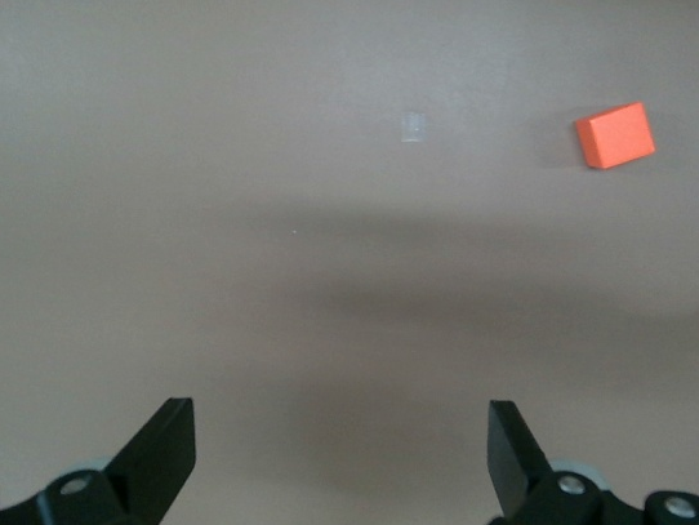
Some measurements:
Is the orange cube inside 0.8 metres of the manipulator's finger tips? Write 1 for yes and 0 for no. 1
